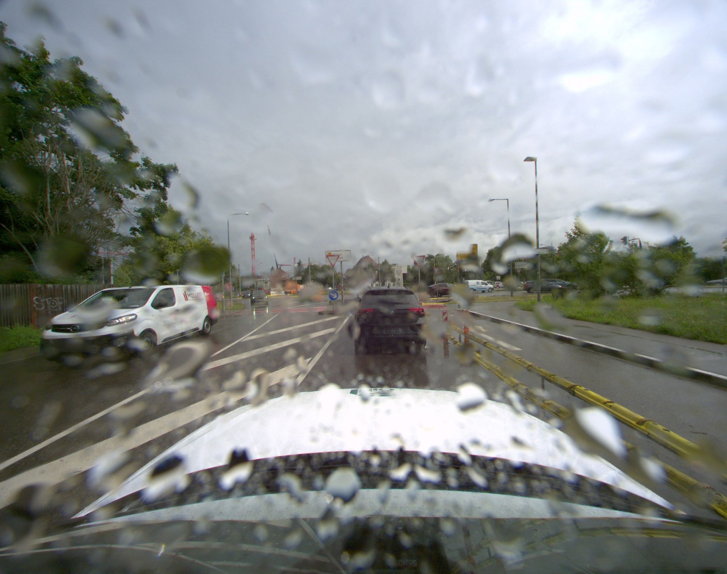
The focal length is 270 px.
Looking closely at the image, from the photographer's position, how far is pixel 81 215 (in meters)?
11.7

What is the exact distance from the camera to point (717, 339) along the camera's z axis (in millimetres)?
5841

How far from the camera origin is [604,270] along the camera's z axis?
676 inches

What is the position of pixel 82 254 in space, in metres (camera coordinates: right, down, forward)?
(-12.62, -1.32, 11.98)

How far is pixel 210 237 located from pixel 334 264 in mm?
23223

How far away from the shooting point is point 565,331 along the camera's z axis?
25.1ft

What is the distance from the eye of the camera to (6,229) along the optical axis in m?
11.1

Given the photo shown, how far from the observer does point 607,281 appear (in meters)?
17.3

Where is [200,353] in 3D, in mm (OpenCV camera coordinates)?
(-5809, 2329, 9409)

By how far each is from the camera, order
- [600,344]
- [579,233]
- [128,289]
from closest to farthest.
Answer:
[600,344], [128,289], [579,233]

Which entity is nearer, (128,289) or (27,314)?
(128,289)

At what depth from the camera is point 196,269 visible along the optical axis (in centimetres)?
3187

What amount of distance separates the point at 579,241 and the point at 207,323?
2316 centimetres

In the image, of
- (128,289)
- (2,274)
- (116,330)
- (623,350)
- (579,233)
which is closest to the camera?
(623,350)

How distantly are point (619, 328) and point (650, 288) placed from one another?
12023 millimetres

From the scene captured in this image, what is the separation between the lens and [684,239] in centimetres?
6410

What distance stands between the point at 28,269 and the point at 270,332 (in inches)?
373

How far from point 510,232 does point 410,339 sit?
24.9 metres

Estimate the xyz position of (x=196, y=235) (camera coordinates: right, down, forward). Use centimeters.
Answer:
(-2426, -694, 3826)

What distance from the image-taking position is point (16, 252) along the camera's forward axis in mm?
11404

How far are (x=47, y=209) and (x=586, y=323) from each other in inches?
824

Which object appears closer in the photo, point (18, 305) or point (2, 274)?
point (18, 305)

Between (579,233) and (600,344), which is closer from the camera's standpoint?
(600,344)
